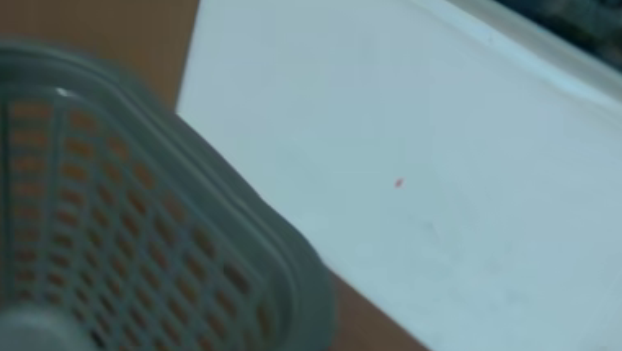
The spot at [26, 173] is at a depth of 40.9 cm.
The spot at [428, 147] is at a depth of 58.8 cm.
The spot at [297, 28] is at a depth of 64.5 cm.
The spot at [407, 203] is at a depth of 62.2 cm.
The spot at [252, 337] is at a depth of 31.2 cm.
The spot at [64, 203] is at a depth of 42.7 cm.
